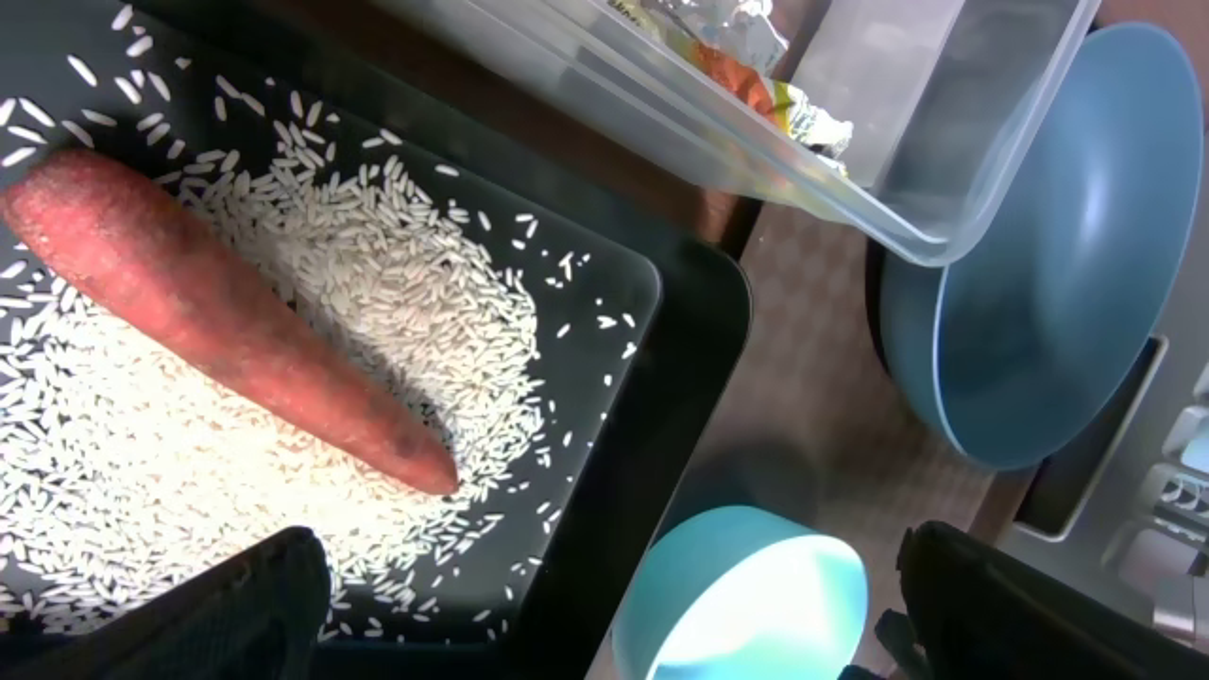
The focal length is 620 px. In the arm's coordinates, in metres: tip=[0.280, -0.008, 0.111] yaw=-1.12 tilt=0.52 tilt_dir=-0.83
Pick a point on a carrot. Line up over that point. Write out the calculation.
Carrot: pixel (89, 214)
Spot straight below the gripper: (426, 346)
Error right in the picture ≈ -0.070 m
Error up in the picture ≈ 0.047 m
Picture right, in the arm's axes = (cos(yaw), sin(yaw)) = (cos(-1.12), sin(-1.12)) = (0.436, -0.900)
Picture up, in the arm's axes = (-sin(yaw), cos(yaw)) = (0.900, 0.436)
Move = error right * picture right + error up * picture up = -0.070 * (0.436, -0.900) + 0.047 * (0.900, 0.436) = (0.012, 0.083) m
Goal = tip + move = (0.280, -0.008) + (0.012, 0.083) = (0.292, 0.075) m
Distance to move = sqrt(0.012^2 + 0.083^2) = 0.084 m
Already lined up (within 0.02 m)? 0.084 >= 0.02, so no
